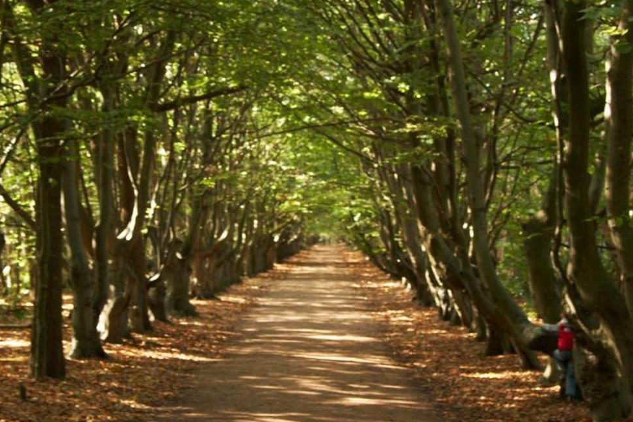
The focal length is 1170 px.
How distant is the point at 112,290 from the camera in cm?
2342

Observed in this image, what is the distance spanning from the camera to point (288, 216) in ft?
237

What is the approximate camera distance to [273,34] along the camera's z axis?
641 inches

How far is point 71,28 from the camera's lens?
41.8 feet

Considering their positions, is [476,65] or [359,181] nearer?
[476,65]

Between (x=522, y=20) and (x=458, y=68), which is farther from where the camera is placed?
(x=522, y=20)

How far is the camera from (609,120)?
10.6m

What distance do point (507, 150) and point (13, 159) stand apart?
49.0ft

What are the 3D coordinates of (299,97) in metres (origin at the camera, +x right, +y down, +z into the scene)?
(-0.34, -2.27, 23.42)

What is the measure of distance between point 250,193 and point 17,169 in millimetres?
18787

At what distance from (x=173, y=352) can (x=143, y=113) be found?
421 inches

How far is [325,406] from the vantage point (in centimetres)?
1698

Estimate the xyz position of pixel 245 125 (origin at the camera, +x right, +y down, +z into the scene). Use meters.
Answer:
(-2.07, -2.52, 34.22)

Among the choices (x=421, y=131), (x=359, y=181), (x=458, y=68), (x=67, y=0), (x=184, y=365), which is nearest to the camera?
(x=67, y=0)

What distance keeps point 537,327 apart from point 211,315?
19.5 m

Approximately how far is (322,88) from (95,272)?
5935 mm

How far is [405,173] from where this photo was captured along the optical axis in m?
27.1

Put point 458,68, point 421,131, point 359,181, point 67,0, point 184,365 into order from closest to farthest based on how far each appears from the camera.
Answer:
1. point 67,0
2. point 458,68
3. point 421,131
4. point 184,365
5. point 359,181

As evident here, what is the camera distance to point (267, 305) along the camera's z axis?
42.8 metres

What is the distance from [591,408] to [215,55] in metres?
7.72

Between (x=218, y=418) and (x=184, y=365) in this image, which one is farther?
(x=184, y=365)

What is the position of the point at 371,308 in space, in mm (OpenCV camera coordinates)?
(2014, 3596, 43407)

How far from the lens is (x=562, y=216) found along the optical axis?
1339 cm
